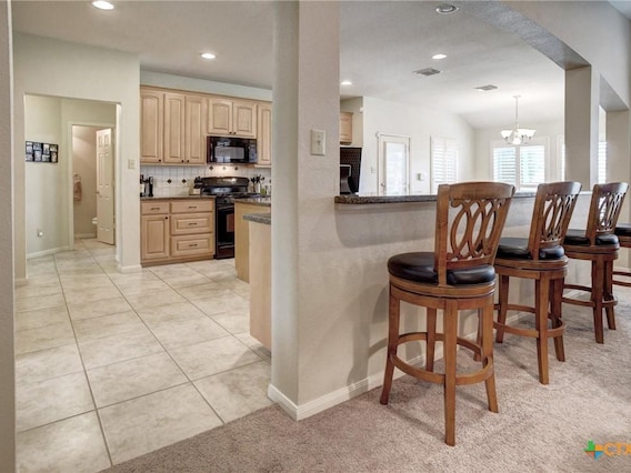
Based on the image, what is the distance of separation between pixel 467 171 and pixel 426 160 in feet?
5.17

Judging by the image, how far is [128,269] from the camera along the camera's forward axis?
5068 millimetres

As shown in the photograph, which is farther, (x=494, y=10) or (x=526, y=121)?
(x=526, y=121)

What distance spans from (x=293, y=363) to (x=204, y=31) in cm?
379

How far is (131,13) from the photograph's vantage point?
12.6ft

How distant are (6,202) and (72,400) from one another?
128 cm

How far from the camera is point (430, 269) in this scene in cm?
170

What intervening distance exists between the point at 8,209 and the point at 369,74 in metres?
5.47

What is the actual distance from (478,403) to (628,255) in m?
4.31

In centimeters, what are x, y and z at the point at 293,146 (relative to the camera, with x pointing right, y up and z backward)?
(-9, 39, -179)

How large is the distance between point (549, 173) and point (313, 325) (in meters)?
8.10

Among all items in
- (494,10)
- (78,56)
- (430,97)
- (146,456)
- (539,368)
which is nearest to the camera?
(146,456)

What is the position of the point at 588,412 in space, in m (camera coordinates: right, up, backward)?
(1.24, -0.80, -1.84)

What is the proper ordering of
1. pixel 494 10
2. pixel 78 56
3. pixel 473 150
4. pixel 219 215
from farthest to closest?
pixel 473 150 > pixel 219 215 > pixel 78 56 > pixel 494 10

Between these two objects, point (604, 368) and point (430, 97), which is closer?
point (604, 368)

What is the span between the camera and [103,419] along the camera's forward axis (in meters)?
1.87

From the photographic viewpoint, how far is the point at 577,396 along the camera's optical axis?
1986mm

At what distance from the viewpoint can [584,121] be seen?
3.71 m

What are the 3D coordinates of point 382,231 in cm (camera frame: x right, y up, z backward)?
(34, 3, -209)

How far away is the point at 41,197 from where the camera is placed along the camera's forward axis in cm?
622

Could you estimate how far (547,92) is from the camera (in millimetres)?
6805

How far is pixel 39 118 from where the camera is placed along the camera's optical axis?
20.3 feet

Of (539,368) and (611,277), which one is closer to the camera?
(539,368)
